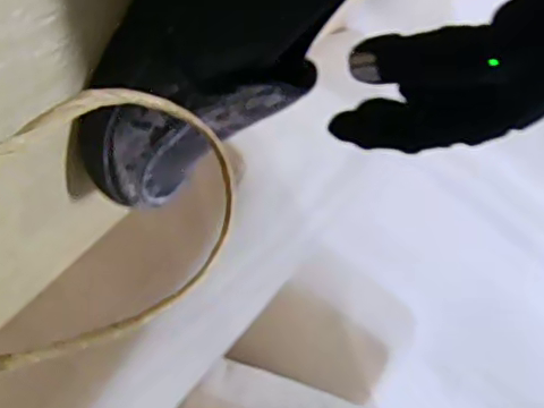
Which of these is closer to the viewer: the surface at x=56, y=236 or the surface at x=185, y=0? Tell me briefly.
The surface at x=185, y=0 sits closer.
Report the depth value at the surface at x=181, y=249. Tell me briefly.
23.4 in or so.
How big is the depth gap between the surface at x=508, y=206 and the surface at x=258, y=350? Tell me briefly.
5.0 in behind.
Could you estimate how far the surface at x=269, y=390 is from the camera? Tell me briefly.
It's about 21.1 in away.
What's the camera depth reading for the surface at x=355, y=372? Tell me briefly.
It's about 21.9 in away.
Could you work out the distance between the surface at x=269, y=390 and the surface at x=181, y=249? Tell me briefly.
It comes to 6.0 in.
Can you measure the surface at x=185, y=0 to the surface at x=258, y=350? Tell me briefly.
Somewhere around 12.5 in.
